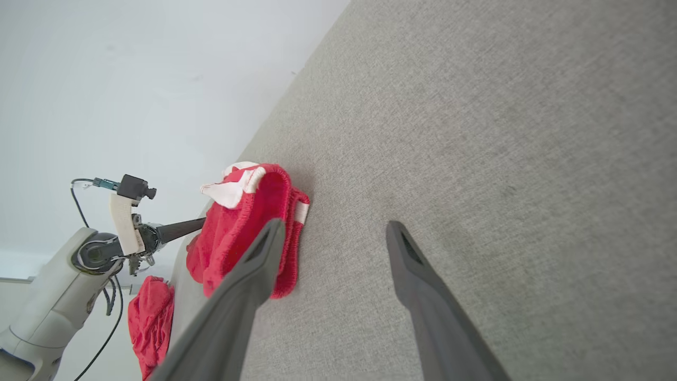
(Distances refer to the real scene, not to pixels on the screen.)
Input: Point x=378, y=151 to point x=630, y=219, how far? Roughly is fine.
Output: ~13 centimeters
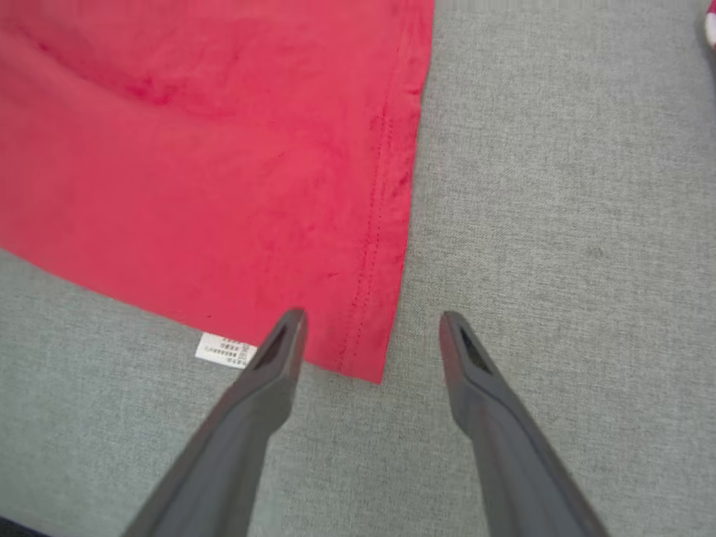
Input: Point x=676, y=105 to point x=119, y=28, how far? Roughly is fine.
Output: ~29 centimeters
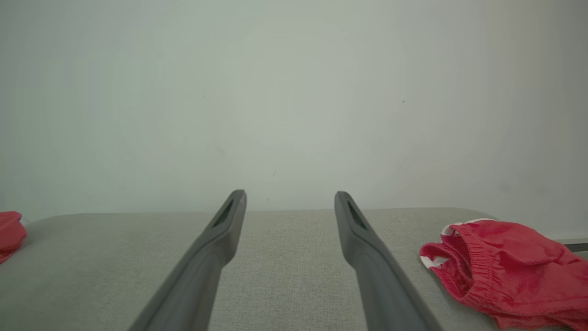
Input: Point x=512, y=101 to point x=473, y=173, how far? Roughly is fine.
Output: ~22 centimeters
